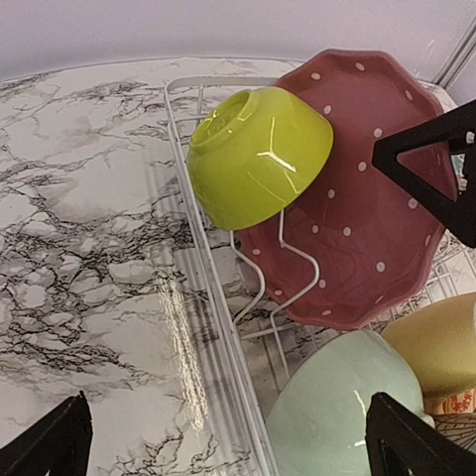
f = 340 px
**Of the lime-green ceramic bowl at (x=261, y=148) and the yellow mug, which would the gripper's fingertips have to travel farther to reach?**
the yellow mug

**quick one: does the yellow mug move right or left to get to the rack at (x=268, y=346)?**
left

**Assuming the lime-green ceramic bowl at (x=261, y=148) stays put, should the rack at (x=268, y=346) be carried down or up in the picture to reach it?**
up

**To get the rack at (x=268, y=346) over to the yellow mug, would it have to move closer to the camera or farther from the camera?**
closer

